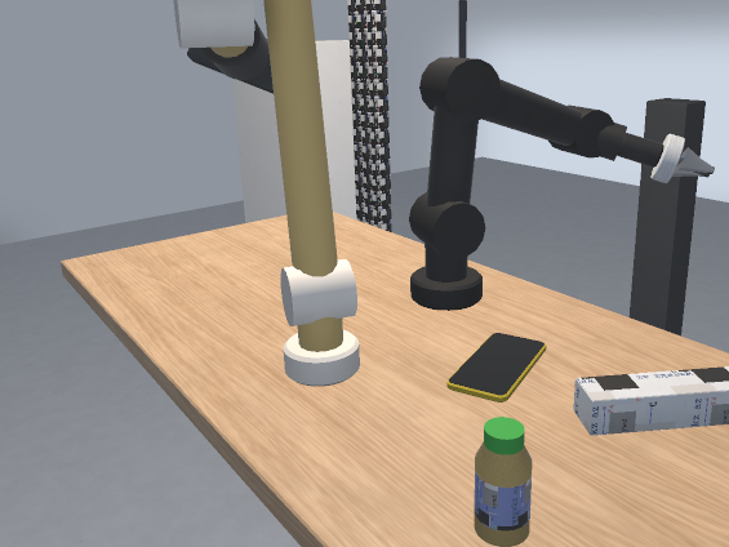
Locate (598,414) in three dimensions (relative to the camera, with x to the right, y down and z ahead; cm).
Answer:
(22.1, 13.3, 64.4)

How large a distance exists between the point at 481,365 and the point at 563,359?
0.337 feet

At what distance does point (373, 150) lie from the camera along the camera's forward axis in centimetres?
236.5

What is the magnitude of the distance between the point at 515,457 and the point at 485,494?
3.8 centimetres

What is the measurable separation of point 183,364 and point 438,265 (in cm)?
35.8

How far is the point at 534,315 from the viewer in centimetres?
91.6

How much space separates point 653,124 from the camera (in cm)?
240.2

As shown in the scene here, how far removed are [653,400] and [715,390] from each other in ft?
0.204

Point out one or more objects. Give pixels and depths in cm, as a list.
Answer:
- phone (497, 367): 76.9 cm
- box (672, 399): 64.4 cm
- bottle (502, 484): 50.6 cm

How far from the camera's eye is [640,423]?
651 millimetres

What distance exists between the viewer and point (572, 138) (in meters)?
1.071

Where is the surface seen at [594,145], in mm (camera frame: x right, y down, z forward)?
(377, -211, 1091)

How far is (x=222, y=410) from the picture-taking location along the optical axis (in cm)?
72.5

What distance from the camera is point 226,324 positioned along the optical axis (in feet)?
3.051

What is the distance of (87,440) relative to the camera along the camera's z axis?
2372mm
